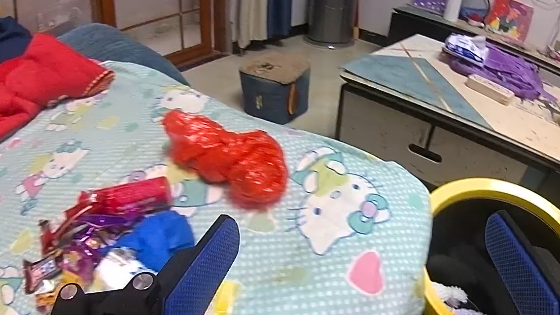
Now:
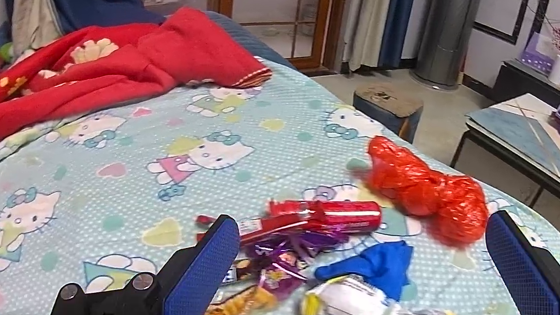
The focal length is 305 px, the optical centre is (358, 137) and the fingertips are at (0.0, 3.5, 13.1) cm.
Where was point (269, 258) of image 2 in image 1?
[77, 245]
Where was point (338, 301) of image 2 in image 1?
[100, 275]
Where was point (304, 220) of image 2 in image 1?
[89, 205]
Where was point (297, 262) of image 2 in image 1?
[100, 245]
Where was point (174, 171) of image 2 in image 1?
[32, 188]
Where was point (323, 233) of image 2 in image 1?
[113, 215]
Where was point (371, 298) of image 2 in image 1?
[121, 269]
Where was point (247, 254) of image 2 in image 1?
[62, 244]
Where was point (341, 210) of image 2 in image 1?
[129, 190]
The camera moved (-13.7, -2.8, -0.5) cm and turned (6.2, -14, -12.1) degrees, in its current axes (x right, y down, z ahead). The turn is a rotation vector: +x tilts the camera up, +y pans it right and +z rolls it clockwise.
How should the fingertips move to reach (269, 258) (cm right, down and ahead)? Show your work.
Same point in image 1: (77, 245)
Lens distortion: too large to triangulate
Estimated depth ≈ 20.0 cm
Right of the camera ≈ -6.4 cm
Down from the camera ≈ 8.7 cm
Offset = (right, down, depth) - fingertips = (-6.4, 8.7, 20.0) - (0.0, 3.5, 13.1) = (-6.4, 5.2, 6.9) cm
Between the fingers? no
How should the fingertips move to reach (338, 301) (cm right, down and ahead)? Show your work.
Same point in image 1: (100, 275)
Lens distortion: too large to triangulate
Estimated depth ≈ 16.4 cm
Right of the camera ≈ -1.2 cm
Down from the camera ≈ 9.9 cm
Offset = (right, down, depth) - fingertips = (-1.2, 9.9, 16.4) - (0.0, 3.5, 13.1) = (-1.2, 6.4, 3.3) cm
Between the fingers? no
